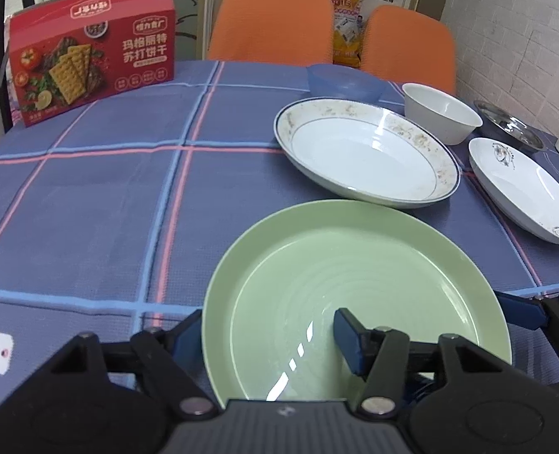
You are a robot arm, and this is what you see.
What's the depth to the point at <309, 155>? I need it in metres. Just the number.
0.269
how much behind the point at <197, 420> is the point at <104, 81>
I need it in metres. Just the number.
0.271
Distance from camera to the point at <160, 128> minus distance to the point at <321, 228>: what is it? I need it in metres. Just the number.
0.098
